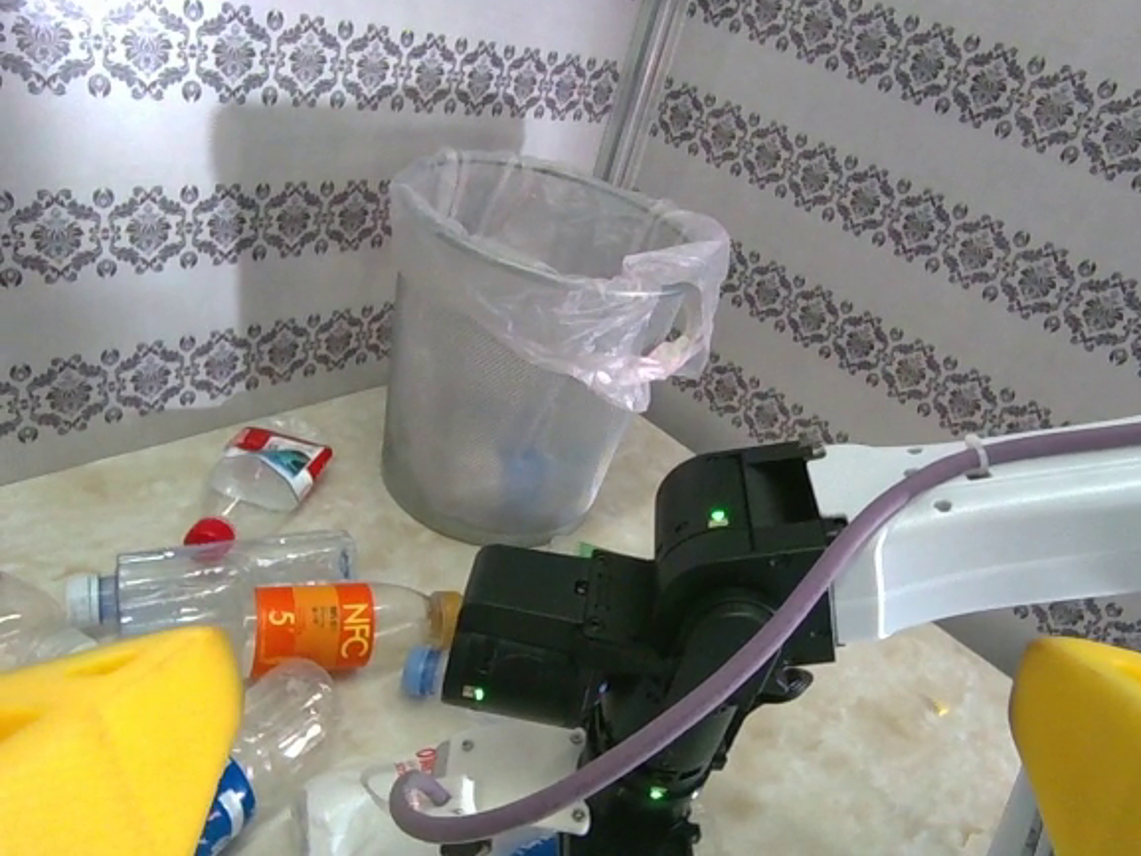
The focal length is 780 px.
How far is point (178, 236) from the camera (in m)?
0.605
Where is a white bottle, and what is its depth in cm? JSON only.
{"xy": [269, 465], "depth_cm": 64.4}
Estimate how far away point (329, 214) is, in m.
0.697
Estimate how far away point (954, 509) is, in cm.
27.4
